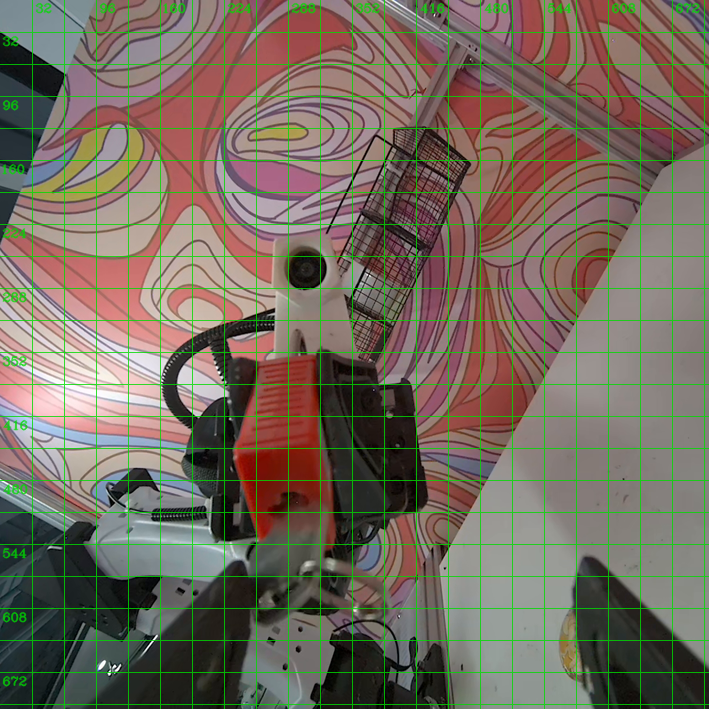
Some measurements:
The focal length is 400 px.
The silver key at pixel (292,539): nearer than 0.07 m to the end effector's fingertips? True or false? True
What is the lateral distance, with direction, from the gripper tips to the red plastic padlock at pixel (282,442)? 0.03 m to the left
